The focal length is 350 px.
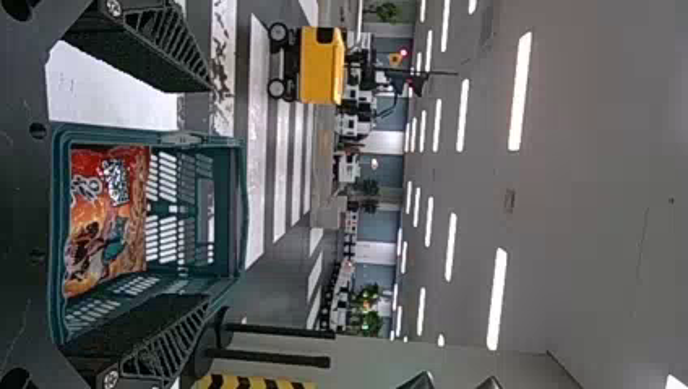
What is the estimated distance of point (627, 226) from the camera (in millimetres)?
2188

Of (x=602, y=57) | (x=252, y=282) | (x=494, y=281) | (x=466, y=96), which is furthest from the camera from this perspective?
(x=466, y=96)

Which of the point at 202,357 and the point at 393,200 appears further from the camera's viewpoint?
the point at 393,200

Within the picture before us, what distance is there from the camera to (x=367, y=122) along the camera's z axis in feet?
32.534

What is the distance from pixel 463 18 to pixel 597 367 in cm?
619.2

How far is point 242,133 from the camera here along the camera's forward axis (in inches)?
114.54

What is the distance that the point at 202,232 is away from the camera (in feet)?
1.590

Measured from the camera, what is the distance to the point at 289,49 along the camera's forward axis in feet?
11.497

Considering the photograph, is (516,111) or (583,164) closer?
(583,164)

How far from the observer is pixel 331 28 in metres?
3.346

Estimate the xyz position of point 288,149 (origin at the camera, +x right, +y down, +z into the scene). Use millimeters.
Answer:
(-717, -550, 4504)

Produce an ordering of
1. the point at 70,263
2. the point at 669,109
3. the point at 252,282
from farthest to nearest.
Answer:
1. the point at 252,282
2. the point at 669,109
3. the point at 70,263

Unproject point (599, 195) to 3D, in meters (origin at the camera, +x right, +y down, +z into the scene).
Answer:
(1.809, 0.017, 2.471)

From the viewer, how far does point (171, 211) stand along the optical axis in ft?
1.585

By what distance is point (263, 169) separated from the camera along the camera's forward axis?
353.2 cm

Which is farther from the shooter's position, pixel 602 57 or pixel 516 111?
pixel 516 111

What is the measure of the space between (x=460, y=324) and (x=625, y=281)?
3.645 meters

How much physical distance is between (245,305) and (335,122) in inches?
230.75

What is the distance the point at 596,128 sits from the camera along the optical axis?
8.416 ft

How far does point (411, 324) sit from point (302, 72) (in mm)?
8198

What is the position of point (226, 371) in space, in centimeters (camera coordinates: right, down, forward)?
(-82.8, 126.3, 245.8)

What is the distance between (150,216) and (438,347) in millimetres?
2991

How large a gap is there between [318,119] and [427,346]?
187.09 inches
